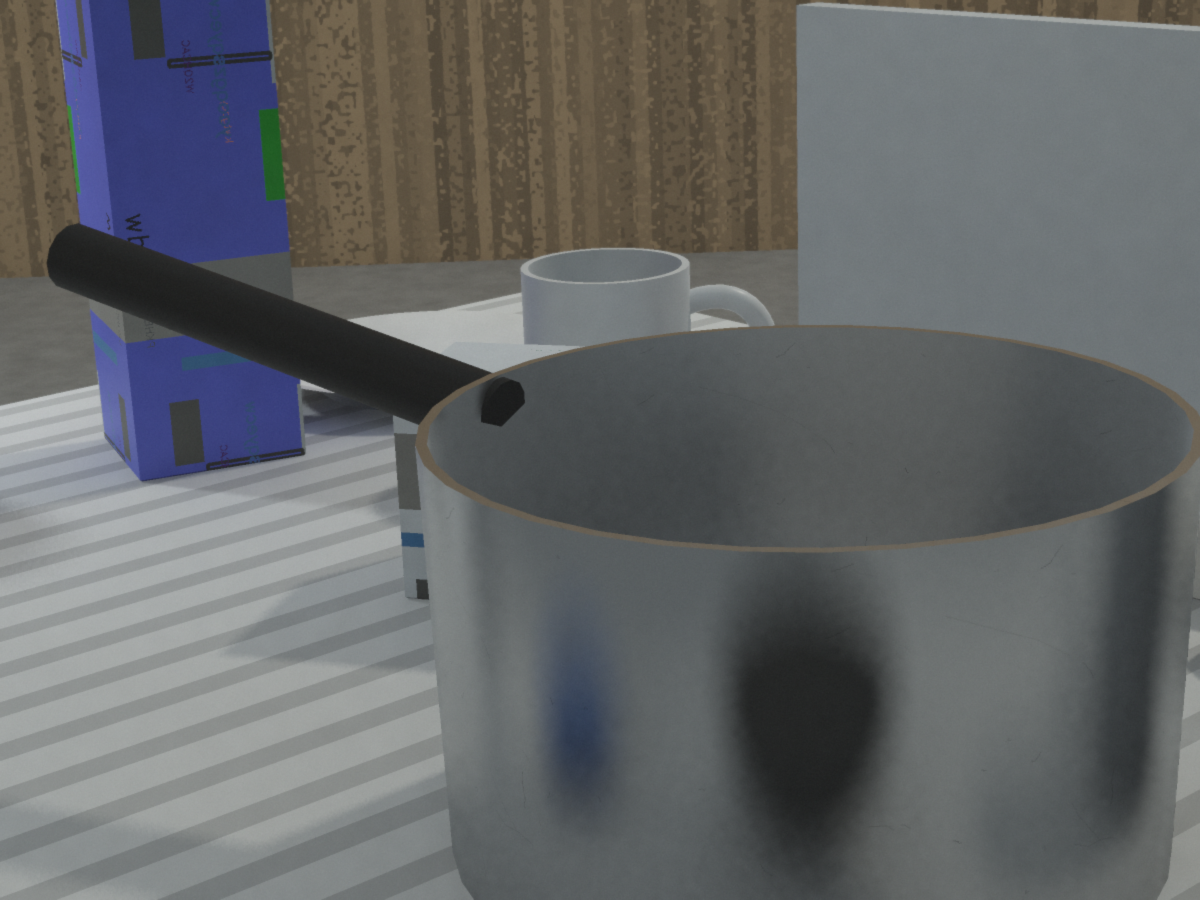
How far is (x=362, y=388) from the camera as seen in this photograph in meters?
0.598

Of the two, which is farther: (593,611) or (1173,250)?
(1173,250)

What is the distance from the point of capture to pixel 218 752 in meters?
0.620

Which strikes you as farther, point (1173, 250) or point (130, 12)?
point (1173, 250)

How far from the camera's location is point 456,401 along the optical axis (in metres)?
0.562

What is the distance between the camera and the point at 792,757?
0.452 meters

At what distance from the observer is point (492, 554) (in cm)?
47.6

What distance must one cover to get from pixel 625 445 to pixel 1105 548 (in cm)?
19.7

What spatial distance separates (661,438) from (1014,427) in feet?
0.345

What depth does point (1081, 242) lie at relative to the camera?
46.43 inches

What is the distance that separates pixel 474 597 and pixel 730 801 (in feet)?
0.259

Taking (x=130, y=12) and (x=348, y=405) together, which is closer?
(x=130, y=12)

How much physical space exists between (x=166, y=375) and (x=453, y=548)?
1.342 ft

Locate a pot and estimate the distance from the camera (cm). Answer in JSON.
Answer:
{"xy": [774, 658], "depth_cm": 44.5}

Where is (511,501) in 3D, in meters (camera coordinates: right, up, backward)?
(-0.026, -0.015, -0.595)

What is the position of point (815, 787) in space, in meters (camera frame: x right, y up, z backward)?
(0.048, -0.074, -0.454)

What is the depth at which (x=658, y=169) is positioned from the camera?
419.1cm

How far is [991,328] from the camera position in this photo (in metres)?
1.245
